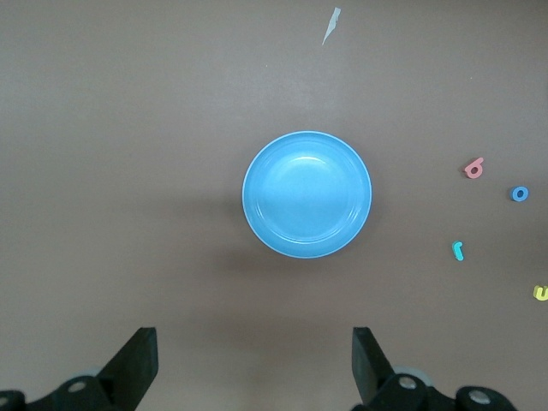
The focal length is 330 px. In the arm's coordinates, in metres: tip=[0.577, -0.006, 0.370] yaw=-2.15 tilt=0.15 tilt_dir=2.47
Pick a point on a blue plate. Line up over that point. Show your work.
Blue plate: pixel (307, 193)
Going straight down, the gripper lands at: (272, 194)
Offset right in the picture ~ 0.055 m
Offset up in the picture ~ 0.000 m
Picture right, in the arm's axes = (cos(yaw), sin(yaw)) = (cos(-2.15), sin(-2.15)) = (-0.547, -0.837)
Picture up, in the arm's axes = (-sin(yaw), cos(yaw)) = (0.837, -0.547)
Move = offset right * picture right + offset up * picture up = 0.055 * (-0.547, -0.837) + 0.000 * (0.837, -0.547) = (-0.030, -0.046) m
Target = tip + move = (0.577, -0.006) + (-0.030, -0.046) = (0.547, -0.052) m
Length of the move = sqrt((-0.030)**2 + (-0.046)**2) = 0.055 m
Lined up before the move (within 0.02 m)? 0.055 >= 0.02, so no
